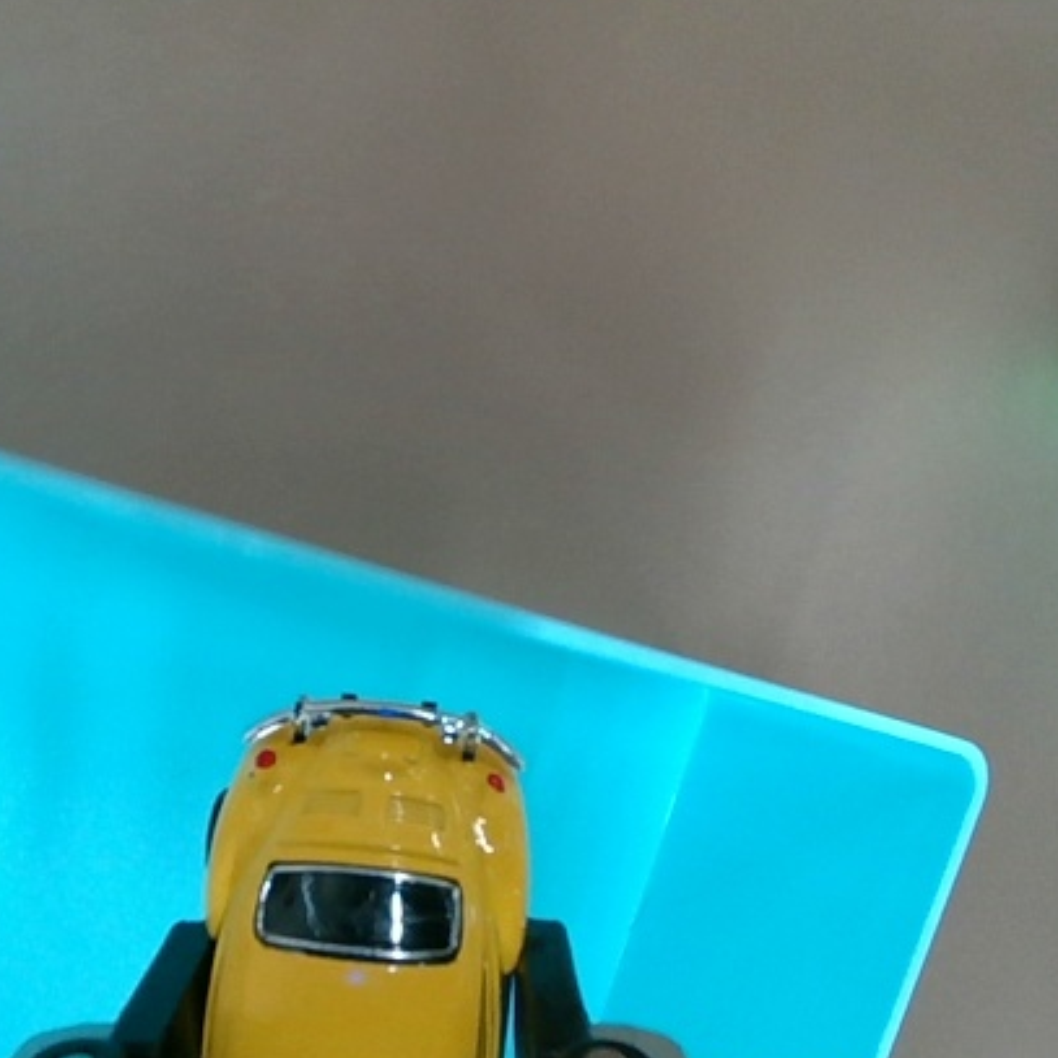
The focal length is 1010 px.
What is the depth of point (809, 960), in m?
0.28
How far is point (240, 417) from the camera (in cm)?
26.4
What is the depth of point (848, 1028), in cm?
26.6
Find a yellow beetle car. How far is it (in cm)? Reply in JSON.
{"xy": [365, 851], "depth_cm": 13.9}
